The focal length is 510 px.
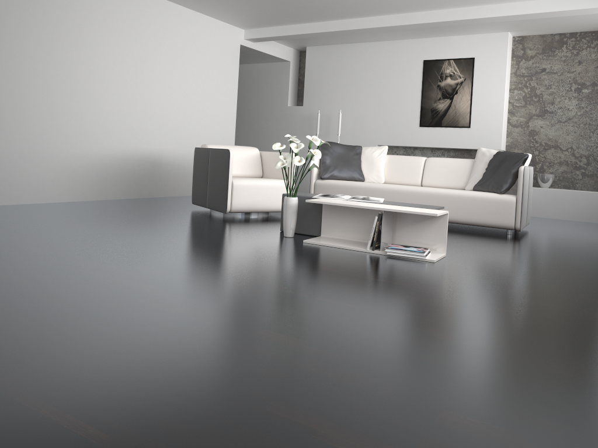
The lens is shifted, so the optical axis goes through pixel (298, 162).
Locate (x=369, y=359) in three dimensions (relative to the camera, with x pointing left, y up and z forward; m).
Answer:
(-0.23, -0.63, 1.65)

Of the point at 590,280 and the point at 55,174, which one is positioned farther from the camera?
the point at 55,174

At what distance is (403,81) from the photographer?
310 inches

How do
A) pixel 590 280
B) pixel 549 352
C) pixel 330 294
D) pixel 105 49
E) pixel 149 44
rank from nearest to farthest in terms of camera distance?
pixel 549 352 → pixel 330 294 → pixel 590 280 → pixel 105 49 → pixel 149 44

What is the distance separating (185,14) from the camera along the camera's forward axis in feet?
22.2

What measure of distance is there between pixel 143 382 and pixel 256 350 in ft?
1.29

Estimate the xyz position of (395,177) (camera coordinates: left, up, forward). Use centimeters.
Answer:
(-111, -17, 593)

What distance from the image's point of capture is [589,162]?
6.77m

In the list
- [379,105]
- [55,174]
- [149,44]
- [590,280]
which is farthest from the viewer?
[379,105]

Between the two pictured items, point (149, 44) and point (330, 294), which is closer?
point (330, 294)

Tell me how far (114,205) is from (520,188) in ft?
13.3

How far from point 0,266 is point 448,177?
4.40 meters

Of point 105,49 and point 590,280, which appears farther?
point 105,49

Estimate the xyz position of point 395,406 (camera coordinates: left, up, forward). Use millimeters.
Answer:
(-251, -637, 1341)

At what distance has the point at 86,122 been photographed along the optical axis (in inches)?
221

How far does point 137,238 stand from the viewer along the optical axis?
11.7 feet

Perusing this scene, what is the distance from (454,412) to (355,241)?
100 inches

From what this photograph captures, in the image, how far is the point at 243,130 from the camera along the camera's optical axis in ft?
31.1

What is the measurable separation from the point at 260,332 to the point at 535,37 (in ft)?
22.1

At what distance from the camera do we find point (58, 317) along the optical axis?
187cm

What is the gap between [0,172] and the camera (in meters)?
4.87

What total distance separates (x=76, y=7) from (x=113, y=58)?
0.67 m

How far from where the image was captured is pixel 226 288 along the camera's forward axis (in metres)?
2.40
